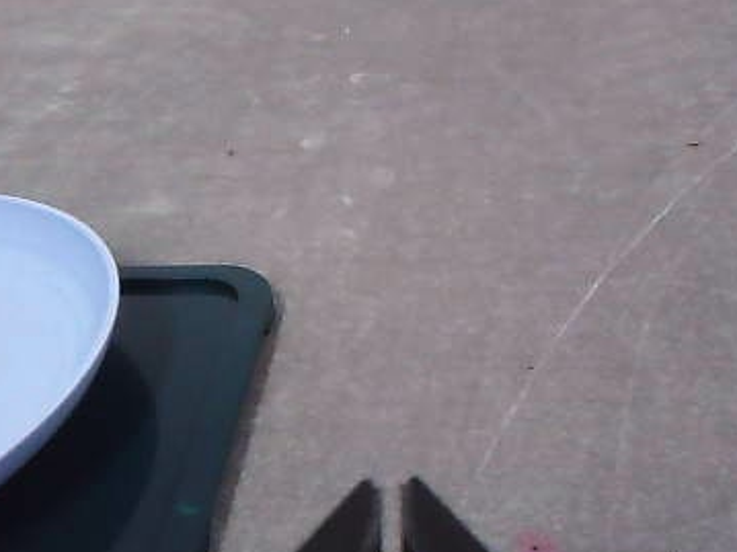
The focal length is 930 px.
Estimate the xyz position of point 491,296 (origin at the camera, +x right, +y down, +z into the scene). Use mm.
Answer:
(47, 8, 349)

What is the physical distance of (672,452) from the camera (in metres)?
0.278

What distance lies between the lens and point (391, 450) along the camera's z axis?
285 mm

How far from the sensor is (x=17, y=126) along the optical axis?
496mm

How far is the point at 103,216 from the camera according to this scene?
0.413 meters

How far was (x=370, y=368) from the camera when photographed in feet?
1.044

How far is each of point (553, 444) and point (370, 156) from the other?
20.5cm

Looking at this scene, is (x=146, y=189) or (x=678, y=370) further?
(x=146, y=189)

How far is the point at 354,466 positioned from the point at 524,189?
7.08 inches

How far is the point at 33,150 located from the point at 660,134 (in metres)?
0.310

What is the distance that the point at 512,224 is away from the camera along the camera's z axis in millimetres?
390

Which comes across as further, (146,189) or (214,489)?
(146,189)

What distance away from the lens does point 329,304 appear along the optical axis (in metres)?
0.349

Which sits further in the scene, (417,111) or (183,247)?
(417,111)

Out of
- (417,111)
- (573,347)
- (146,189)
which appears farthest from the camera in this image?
(417,111)

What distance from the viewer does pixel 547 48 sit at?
551 millimetres

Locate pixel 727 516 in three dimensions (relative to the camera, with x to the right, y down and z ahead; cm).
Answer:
(10.0, 6.7, 25.7)

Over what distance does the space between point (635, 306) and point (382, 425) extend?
0.109 m

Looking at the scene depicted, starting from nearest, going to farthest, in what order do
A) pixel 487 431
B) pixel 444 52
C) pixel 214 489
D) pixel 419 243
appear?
pixel 214 489 < pixel 487 431 < pixel 419 243 < pixel 444 52

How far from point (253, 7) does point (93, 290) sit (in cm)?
36.7

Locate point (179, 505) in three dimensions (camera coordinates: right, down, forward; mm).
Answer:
(-53, 65, 262)

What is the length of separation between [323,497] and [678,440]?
0.109 metres

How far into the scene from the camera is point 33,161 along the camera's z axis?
46.1 centimetres
